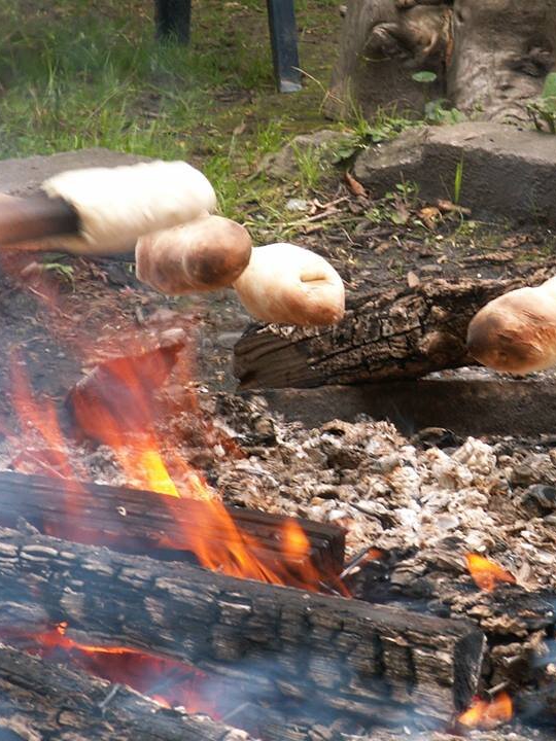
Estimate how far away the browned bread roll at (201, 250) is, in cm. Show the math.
Endpoints: (135, 269), (252, 244)
Real span ≈ 22.2 cm
Span in pixels = √((252 − 135)² + (269 − 244)²) = 120 px
Focal length ≈ 1260 px
Depth = focal length × real span ÷ span in pixels = 1260 × 22.2 ÷ 120 = 233.1 cm
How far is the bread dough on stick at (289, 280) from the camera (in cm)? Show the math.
Endpoints: (233, 286), (344, 286)
Real span ≈ 22.6 cm
Span in pixels = 344 − 233 = 111 px
Depth = focal length × real span ÷ span in pixels = 1260 × 22.6 ÷ 111 = 256.5 cm
